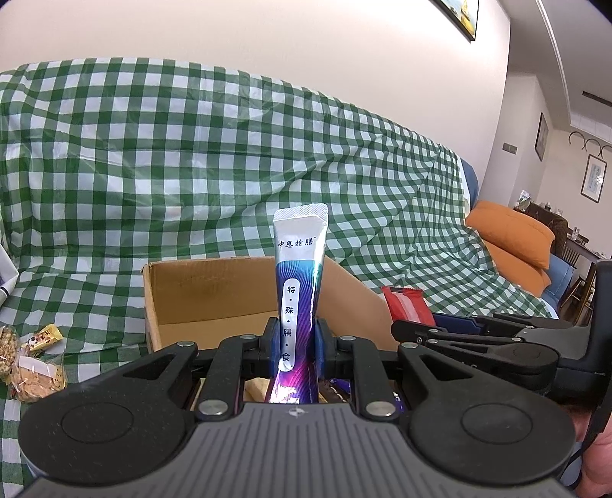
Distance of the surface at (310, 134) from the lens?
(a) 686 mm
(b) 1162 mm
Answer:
(a)
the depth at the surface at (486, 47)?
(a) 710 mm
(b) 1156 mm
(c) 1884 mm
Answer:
(b)
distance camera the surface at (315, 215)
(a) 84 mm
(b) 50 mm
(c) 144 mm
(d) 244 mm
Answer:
(c)
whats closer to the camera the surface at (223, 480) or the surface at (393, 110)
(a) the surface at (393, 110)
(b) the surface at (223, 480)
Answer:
(b)
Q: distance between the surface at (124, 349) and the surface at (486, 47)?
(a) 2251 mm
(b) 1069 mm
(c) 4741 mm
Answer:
(a)
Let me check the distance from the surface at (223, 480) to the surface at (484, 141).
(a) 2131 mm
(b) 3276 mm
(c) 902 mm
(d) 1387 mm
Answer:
(a)
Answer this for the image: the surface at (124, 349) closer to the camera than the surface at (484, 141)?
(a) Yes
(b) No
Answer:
(a)
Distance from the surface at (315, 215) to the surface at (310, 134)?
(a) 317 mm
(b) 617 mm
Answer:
(b)
